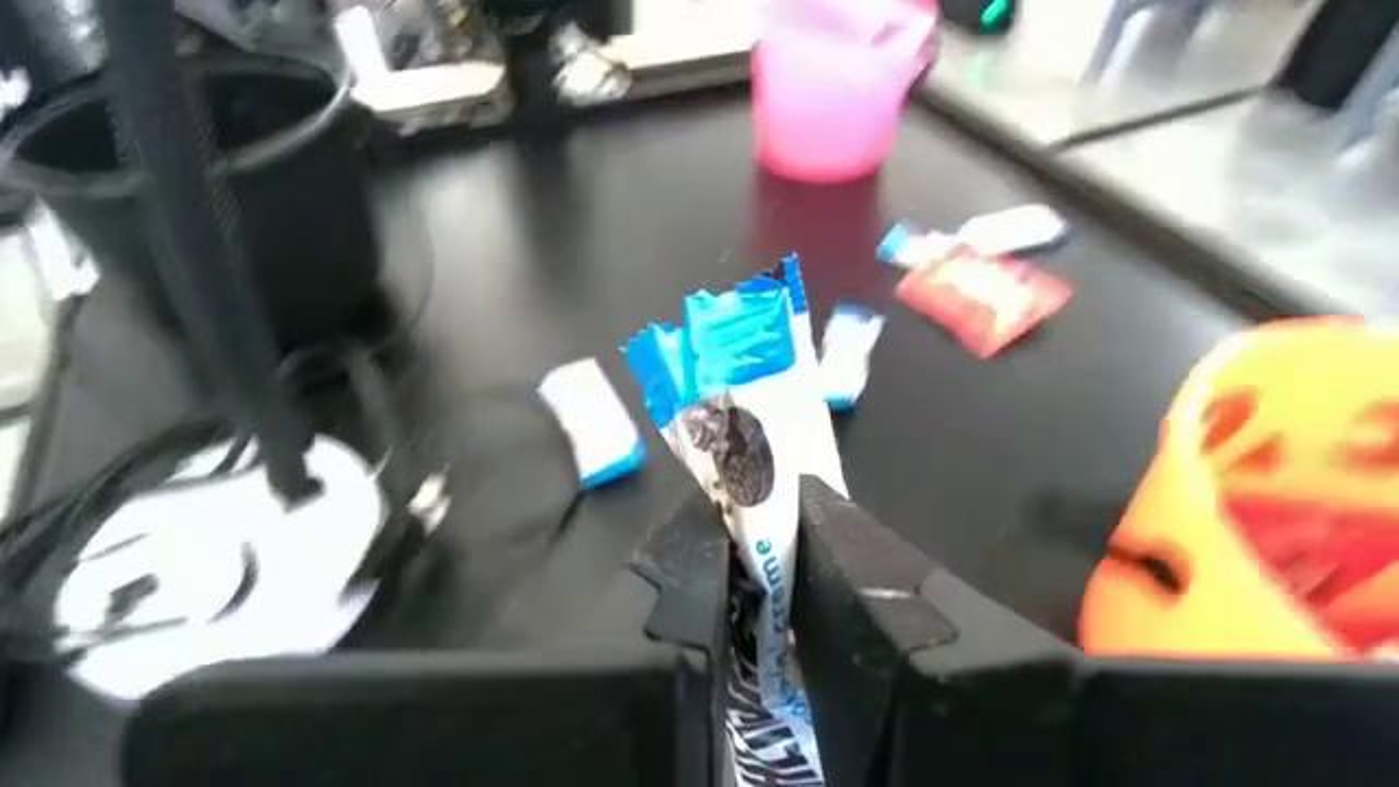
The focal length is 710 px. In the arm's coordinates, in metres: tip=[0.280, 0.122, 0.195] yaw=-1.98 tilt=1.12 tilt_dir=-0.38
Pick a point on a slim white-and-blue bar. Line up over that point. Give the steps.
Slim white-and-blue bar: at (739, 383)
Where the gripper would land: (766, 508)
Error right in the picture ≈ -0.004 m
Error up in the picture ≈ 0.002 m
Picture right, in the arm's axes = (cos(yaw), sin(yaw)) = (cos(-1.98), sin(-1.98)) = (-0.398, -0.917)
Picture up, in the arm's axes = (-sin(yaw), cos(yaw)) = (0.917, -0.398)
Move = error right × picture right + error up × picture up = -0.004 × (-0.398, -0.917) + 0.002 × (0.917, -0.398) = (0.003, 0.003) m
Goal = tip + move = (0.280, 0.122) + (0.003, 0.003) = (0.283, 0.125) m
Length of the move = √(0.003² + 0.003²) = 0.004 m
Lined up before moving (within 0.02 m)? 0.004 < 0.02, so yes
